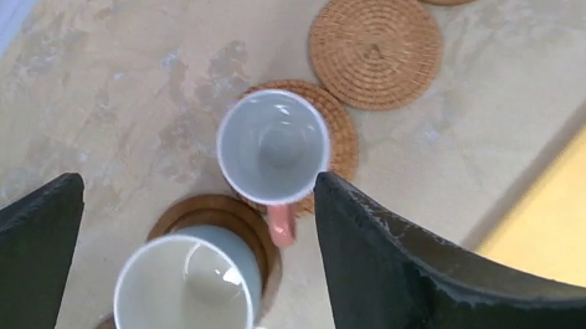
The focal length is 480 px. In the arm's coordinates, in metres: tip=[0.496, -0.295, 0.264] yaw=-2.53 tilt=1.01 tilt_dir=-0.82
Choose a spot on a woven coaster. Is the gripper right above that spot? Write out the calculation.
Woven coaster: pixel (374, 39)
Going straight down, the gripper lands at: (267, 181)
Gap right in the image ≈ 0.077 m
Gap up in the image ≈ 0.107 m
Image right, in the arm's axes = (cos(yaw), sin(yaw)) = (cos(-2.53), sin(-2.53)) = (-0.819, -0.574)
Image up, in the arm's axes = (-sin(yaw), cos(yaw)) = (0.574, -0.819)
Move = gap right · image right + gap up · image up = 0.077 · (-0.819, -0.574) + 0.107 · (0.574, -0.819) = (-0.002, -0.132) m
New position = tip + move = (0.496, -0.295) + (-0.002, -0.132) = (0.494, -0.427) m
Length of the move = √((-0.002)² + (-0.132)²) = 0.132 m
Lined up (within 0.02 m)? 0.132 ≥ 0.02, so no
